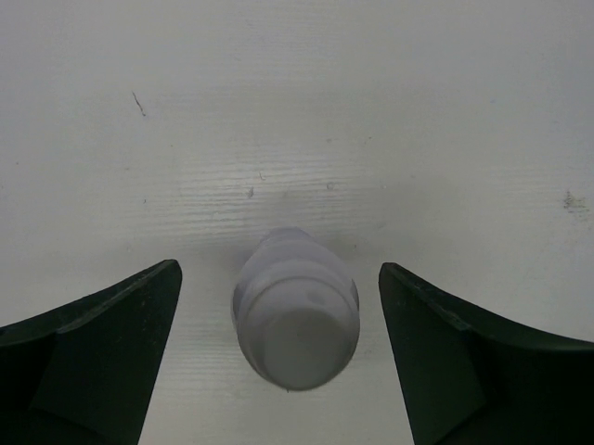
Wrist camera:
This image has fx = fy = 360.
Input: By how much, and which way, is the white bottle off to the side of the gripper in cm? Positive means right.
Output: +0.6
